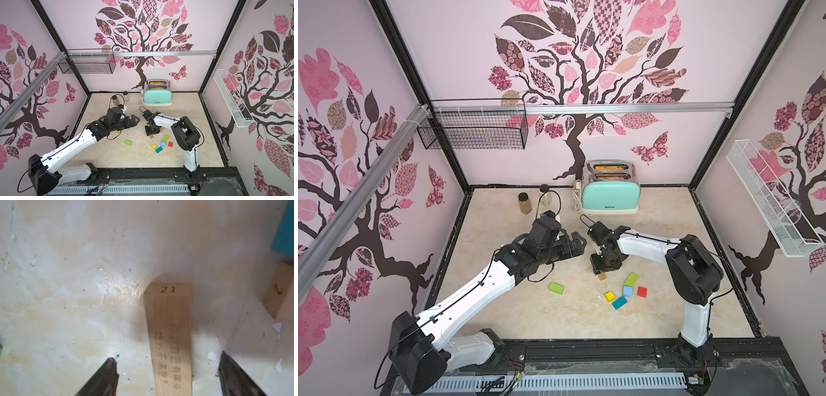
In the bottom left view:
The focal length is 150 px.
What is the distance that the fingertips are from the tan bar at (171, 343)? Tell me briefly.
Answer:
From the end effector fingertips to the tan bar at (171, 343) it is 1.7 cm.
